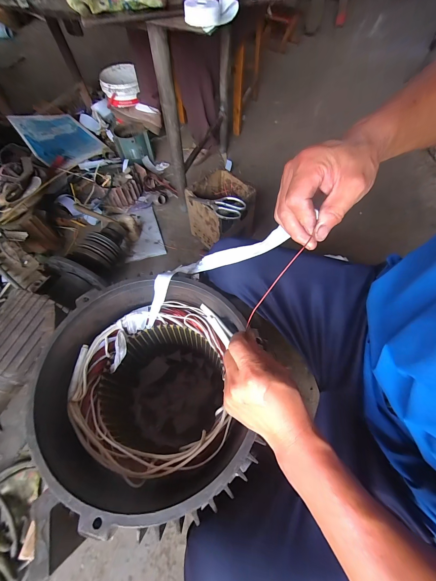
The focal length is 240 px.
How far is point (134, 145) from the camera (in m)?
1.222
